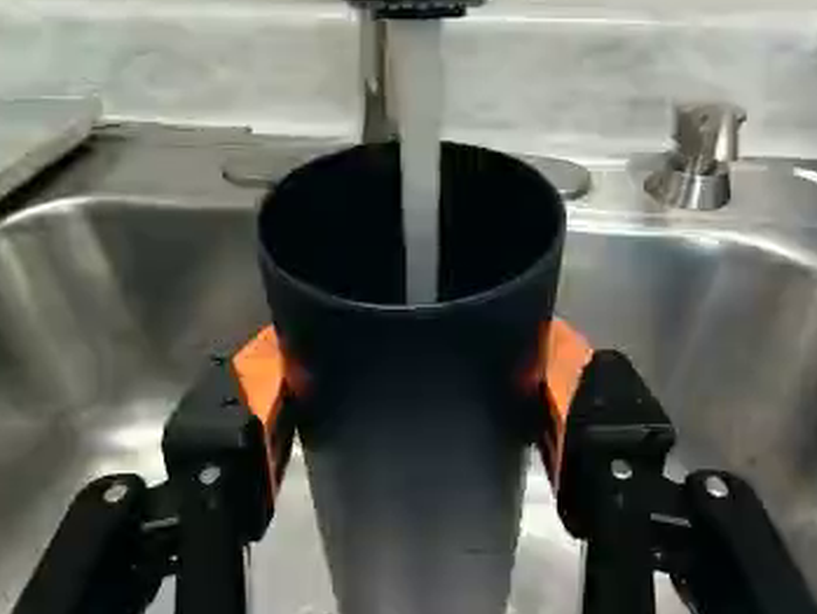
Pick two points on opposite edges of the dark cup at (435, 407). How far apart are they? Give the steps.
True size ≈ 5.6 cm
Opposite edges: (296, 407), (537, 407)
Apparent size = 537 − 296 = 241 px
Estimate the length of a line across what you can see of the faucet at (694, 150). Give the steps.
True size ≈ 6.5 cm
Opposite edges: (683, 206), (705, 103)
Apparent size = √((705 − 683)² + (206 − 103)²) = 105 px
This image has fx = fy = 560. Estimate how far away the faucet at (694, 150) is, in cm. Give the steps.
Distance = focal length × true size ÷ apparent size = 560 × 6.5 ÷ 105 = 34.7 cm
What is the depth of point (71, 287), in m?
0.40
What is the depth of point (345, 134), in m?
0.46
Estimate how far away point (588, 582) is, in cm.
10.3
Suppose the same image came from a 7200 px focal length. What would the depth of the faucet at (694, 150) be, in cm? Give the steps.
Distance = focal length × true size ÷ apparent size = 7200 × 6.5 ÷ 105 = 445.7 cm
